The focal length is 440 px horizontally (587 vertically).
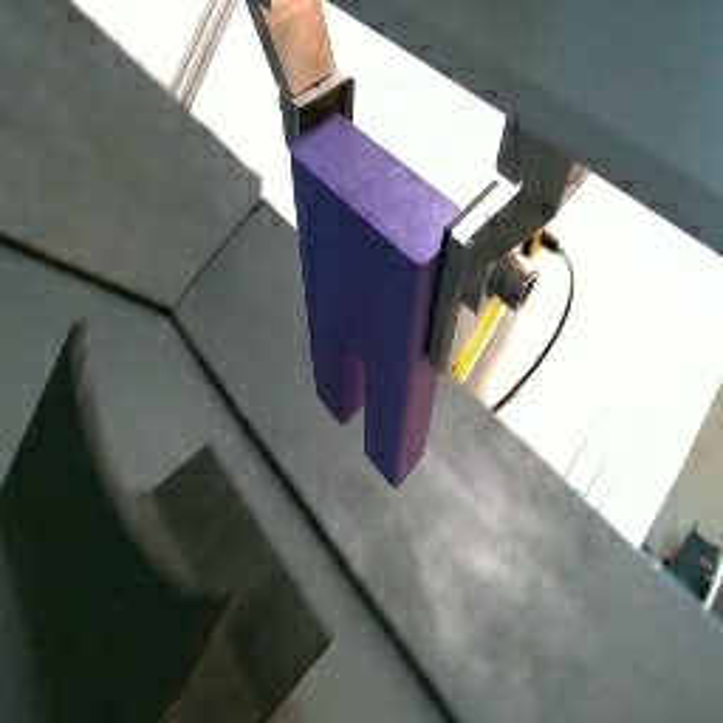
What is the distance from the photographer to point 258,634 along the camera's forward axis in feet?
0.712

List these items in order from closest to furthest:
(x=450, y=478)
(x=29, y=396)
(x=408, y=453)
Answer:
1. (x=408, y=453)
2. (x=29, y=396)
3. (x=450, y=478)

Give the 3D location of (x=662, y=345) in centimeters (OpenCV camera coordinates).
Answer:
(33.4, -1.5, 47.3)

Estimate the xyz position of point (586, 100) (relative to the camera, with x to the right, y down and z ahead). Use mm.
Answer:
(33, -28, 62)

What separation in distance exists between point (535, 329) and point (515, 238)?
1.581ft

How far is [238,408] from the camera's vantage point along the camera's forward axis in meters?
0.435

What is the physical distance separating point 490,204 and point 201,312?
457 millimetres

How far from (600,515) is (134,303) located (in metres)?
0.486

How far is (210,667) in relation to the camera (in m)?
0.197

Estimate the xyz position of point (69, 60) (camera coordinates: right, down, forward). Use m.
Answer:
(-0.277, -0.223, 0.427)

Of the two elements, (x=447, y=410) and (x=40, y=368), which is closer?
(x=40, y=368)

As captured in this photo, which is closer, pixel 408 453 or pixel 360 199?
pixel 360 199

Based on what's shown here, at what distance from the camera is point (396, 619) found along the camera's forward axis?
0.331 metres

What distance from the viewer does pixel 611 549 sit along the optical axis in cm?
36.9

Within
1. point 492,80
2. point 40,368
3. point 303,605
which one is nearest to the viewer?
point 492,80

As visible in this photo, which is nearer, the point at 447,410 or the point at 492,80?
the point at 492,80

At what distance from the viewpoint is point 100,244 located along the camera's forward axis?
1.444ft

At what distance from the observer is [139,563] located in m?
0.144

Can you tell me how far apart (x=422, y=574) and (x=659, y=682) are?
0.175 m

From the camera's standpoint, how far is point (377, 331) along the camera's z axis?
13.5 cm

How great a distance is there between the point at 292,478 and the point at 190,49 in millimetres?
818

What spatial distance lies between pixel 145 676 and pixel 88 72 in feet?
1.550

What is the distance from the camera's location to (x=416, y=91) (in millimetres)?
699
